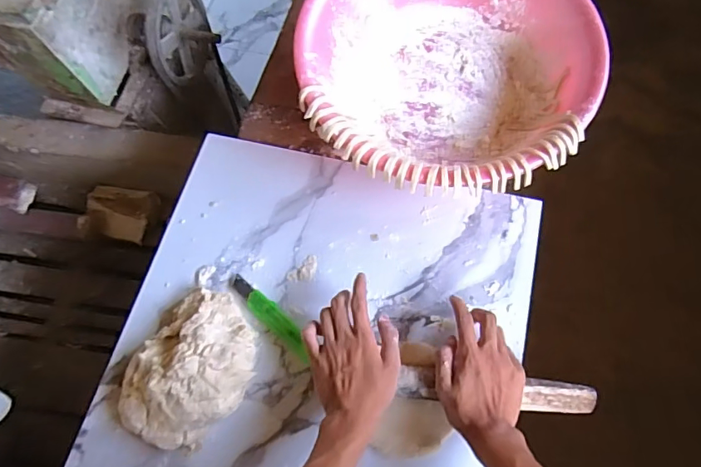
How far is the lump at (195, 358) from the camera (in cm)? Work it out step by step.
Edges: (234, 297), (125, 428)
Real size: about 19.9 cm
Size in pixels = sqrt((234 - 125)^2 + (428 - 297)^2) = 170 px
Focal length: about 480 px
Distance = focal length * real size / size in pixels = 480 * 19.9 / 170 = 56.2 cm
